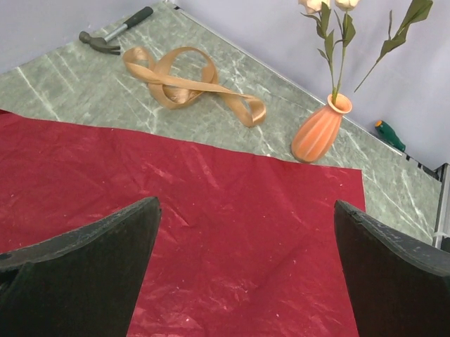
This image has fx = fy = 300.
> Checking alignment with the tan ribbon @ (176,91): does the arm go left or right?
Easy: left.
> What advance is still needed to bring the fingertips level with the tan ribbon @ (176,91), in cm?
About 33.5 centimeters along the axis.
